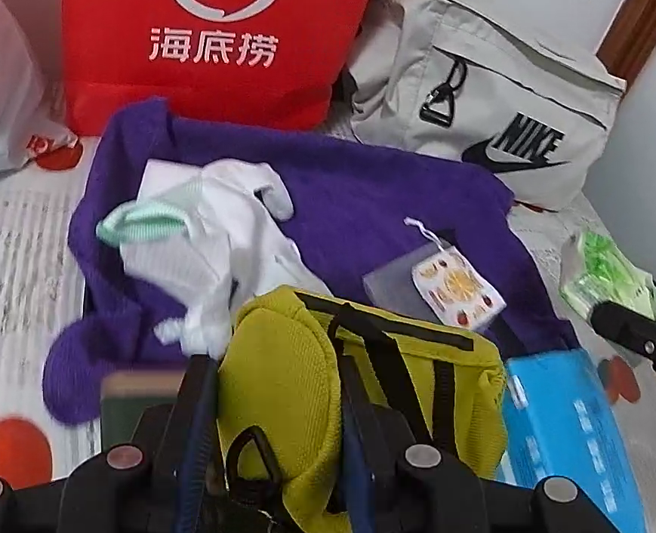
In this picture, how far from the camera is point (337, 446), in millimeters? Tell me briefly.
The camera sees point (337, 446) at a depth of 95 millimeters.
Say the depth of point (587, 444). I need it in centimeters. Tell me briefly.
Measured from the camera, point (587, 444) is 24.3 centimeters away.
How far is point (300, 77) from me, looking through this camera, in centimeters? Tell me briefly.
The camera sees point (300, 77) at a depth of 35.4 centimeters.
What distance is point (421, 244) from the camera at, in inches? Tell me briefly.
The z-distance from the camera to point (421, 244) is 15.0 inches.
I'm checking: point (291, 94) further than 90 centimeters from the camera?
No
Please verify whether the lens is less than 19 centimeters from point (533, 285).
No
